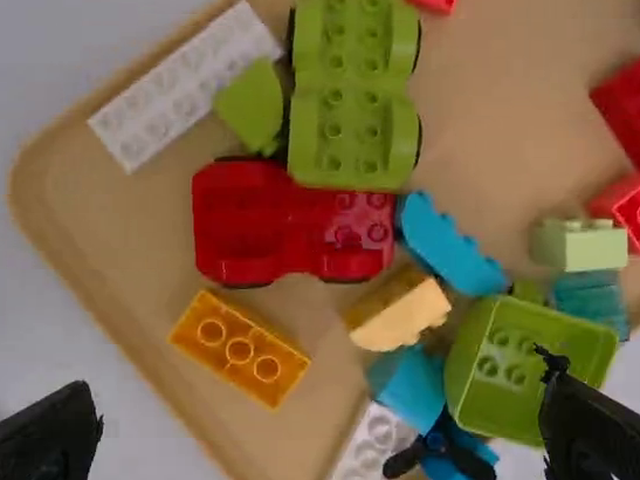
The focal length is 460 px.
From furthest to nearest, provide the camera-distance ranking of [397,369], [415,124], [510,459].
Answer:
[510,459] → [397,369] → [415,124]

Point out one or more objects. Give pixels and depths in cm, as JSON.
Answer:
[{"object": "green car", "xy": [353, 86], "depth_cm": 20.3}, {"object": "orange-yellow brick", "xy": [239, 348], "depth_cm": 22.3}, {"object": "red car", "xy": [241, 221], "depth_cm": 21.0}, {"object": "pale yellow brick", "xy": [397, 309], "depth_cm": 21.5}]

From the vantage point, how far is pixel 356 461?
239 millimetres

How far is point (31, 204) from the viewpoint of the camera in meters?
0.226

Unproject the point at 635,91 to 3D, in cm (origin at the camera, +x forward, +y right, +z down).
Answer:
(22.7, 15.8, -7.4)

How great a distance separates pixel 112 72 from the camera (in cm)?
22.7

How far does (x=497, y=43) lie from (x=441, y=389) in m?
0.181

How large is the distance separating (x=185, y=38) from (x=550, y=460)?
8.75 inches

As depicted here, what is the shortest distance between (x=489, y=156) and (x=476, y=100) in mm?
30

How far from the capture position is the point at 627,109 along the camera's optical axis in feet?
0.752

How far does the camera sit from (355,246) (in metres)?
0.216

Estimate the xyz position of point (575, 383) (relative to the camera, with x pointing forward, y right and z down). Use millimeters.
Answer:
(85, 48, 27)

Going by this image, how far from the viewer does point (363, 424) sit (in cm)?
23.9

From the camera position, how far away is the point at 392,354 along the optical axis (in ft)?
0.787

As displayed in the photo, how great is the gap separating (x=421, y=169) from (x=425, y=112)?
2.9 cm

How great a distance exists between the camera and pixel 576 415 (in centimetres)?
8.2

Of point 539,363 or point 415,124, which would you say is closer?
point 415,124

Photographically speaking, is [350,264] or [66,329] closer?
[350,264]
